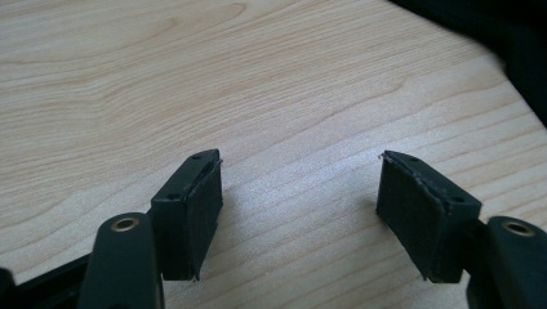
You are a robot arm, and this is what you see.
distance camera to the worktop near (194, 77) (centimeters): 14.0
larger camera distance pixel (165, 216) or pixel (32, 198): pixel (32, 198)
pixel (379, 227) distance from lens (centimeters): 10.3
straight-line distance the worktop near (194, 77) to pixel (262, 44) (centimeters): 4.2
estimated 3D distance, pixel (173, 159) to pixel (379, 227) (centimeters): 8.6
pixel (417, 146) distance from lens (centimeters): 12.0
